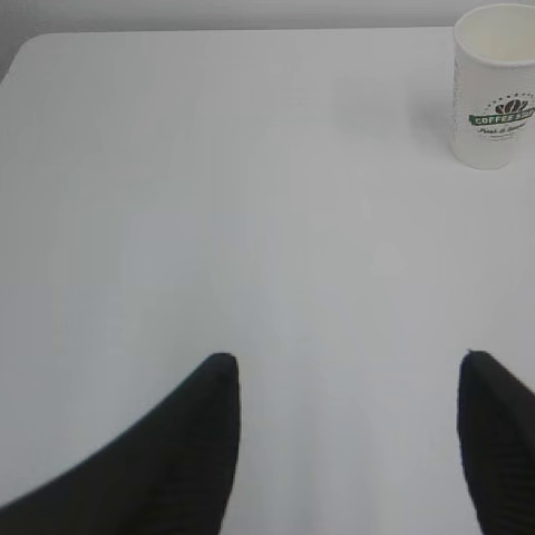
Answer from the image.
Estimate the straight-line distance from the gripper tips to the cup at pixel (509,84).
I estimate 35.8 centimetres.

